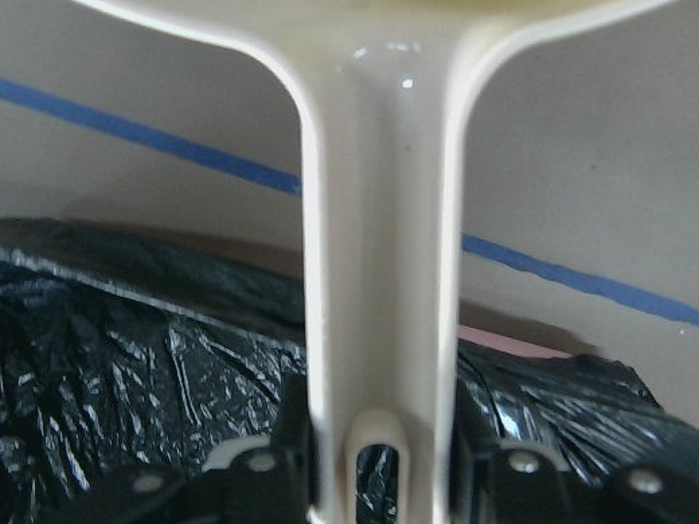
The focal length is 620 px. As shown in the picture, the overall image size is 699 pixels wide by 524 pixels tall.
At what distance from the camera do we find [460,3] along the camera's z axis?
134 millimetres

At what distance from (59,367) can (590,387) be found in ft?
0.826

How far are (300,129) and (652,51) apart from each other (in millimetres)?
176

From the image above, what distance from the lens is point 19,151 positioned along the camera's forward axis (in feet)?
0.996

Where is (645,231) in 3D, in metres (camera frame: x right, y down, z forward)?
(0.150, -0.015, 0.321)

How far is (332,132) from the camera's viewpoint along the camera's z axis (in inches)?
5.18

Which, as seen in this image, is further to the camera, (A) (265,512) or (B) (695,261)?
(B) (695,261)

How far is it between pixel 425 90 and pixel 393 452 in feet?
0.274

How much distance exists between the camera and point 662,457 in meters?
0.284

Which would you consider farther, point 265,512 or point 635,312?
point 635,312

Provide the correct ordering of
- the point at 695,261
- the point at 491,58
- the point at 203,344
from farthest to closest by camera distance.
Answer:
the point at 695,261
the point at 203,344
the point at 491,58

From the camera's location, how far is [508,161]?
313 millimetres

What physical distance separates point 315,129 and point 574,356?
0.781ft

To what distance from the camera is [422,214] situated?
0.445 feet

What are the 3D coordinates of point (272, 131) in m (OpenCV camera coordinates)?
(-0.038, -0.064, 0.307)

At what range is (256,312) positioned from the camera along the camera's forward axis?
0.285 meters

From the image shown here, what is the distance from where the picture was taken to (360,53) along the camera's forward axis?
5.28 inches

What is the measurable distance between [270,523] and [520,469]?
4.5 centimetres

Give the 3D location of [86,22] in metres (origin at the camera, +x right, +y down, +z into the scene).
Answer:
(-0.126, -0.115, 0.297)

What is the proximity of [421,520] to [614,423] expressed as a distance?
0.566 feet

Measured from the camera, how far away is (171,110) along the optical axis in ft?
0.996

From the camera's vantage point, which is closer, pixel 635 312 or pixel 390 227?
pixel 390 227

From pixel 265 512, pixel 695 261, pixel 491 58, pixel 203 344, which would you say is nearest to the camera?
pixel 265 512
